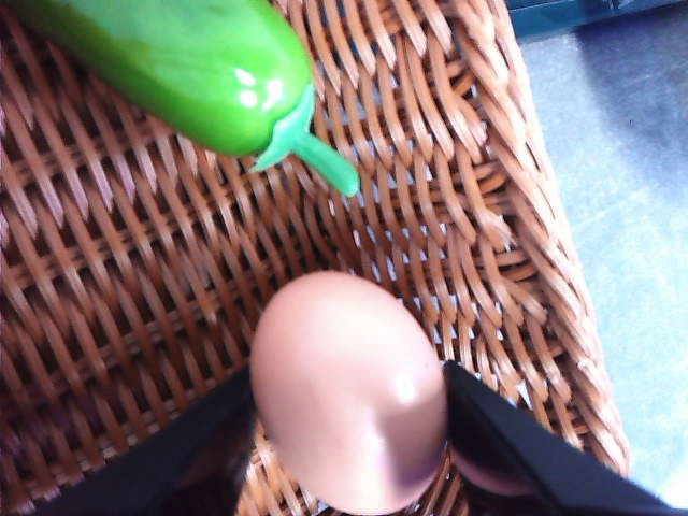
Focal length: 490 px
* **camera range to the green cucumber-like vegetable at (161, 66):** 9cm.
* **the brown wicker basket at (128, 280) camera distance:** 12cm.
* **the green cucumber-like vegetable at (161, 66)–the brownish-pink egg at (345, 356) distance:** 6cm.
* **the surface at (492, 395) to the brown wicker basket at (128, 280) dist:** 9cm.
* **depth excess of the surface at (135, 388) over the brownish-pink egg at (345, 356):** 2cm.
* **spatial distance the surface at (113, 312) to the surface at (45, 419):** 3cm.
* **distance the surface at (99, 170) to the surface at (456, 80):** 8cm.
